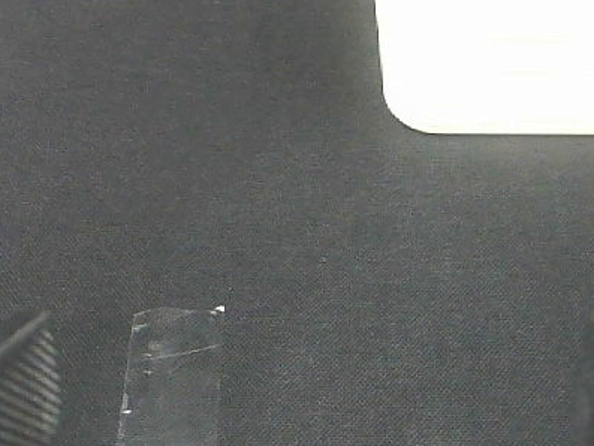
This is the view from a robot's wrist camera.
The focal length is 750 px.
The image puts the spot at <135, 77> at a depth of 479 millimeters.
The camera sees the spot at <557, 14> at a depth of 358 millimeters.
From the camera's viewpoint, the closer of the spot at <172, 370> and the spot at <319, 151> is the spot at <172, 370>.
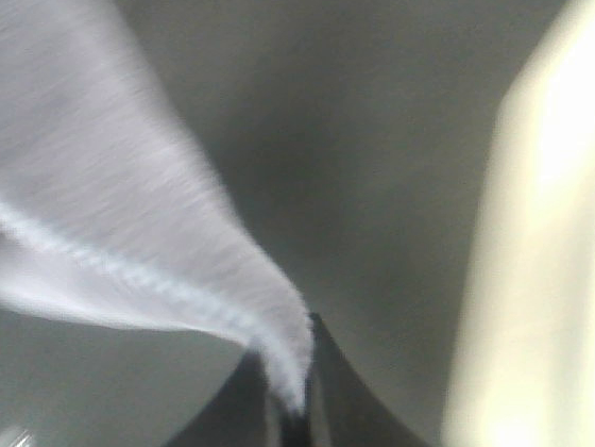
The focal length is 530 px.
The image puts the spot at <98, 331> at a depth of 411 millimeters.
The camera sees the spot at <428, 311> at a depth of 410 millimeters.
